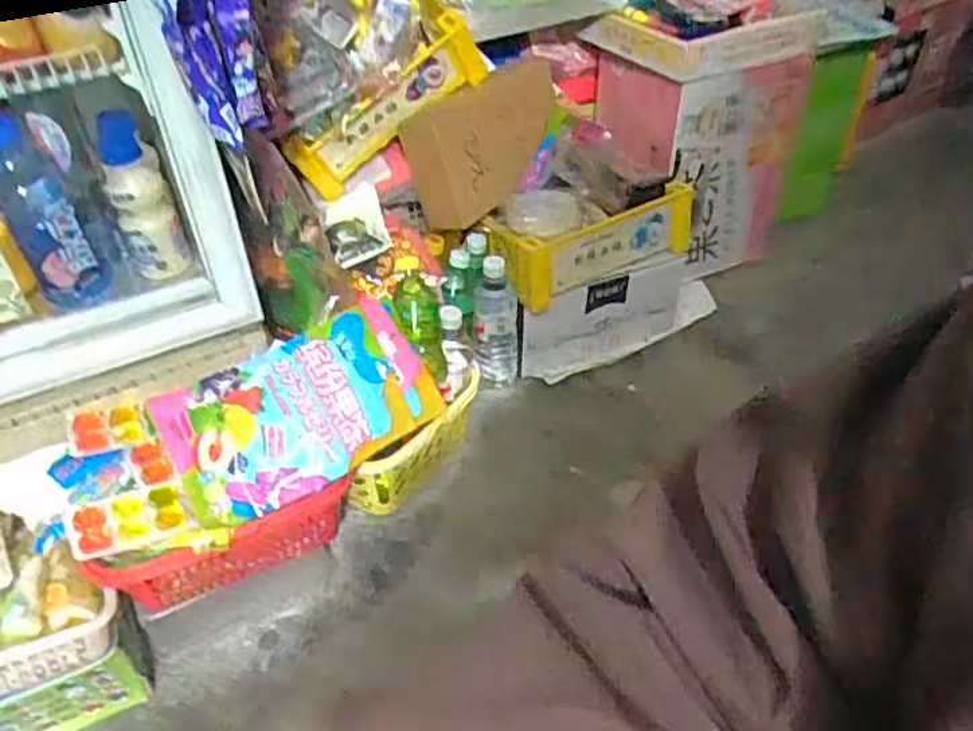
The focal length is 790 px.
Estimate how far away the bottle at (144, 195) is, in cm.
86.0
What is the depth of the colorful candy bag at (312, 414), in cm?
83.3
